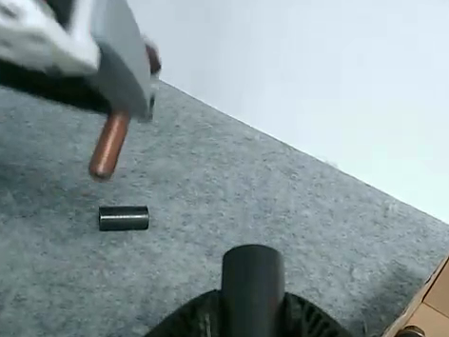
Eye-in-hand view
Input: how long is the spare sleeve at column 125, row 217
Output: It measures roughly 0.034 m.
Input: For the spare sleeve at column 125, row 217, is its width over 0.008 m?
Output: yes
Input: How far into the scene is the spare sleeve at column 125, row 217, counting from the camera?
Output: The spare sleeve at column 125, row 217 sits about 0.310 m away.
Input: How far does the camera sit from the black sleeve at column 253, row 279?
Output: Approximately 0.128 m.
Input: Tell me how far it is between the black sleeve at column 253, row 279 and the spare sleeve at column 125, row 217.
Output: My estimate is 0.209 m.
